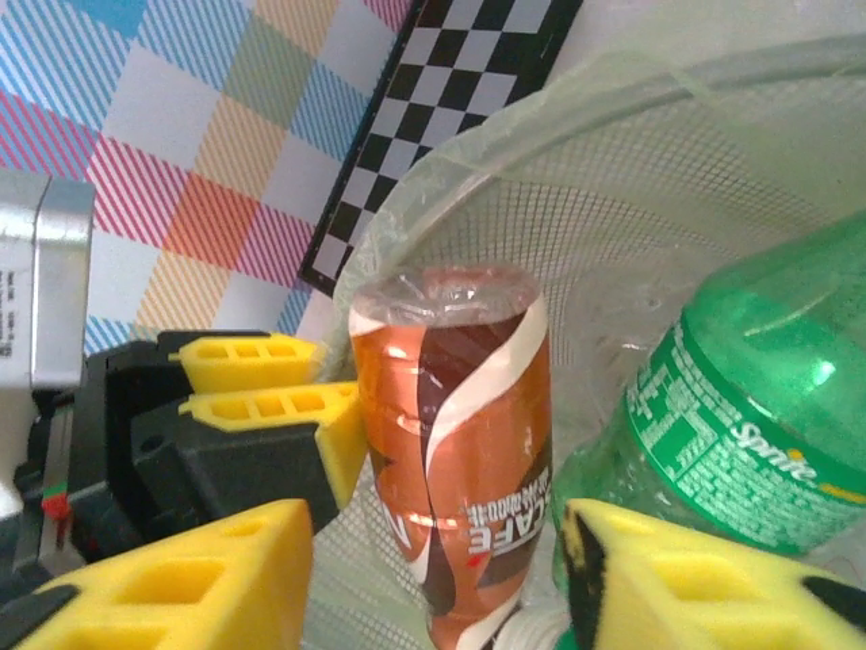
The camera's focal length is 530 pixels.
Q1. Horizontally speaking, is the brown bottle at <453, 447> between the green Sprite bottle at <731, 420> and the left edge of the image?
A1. yes

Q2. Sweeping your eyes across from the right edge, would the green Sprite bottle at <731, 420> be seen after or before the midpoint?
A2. before

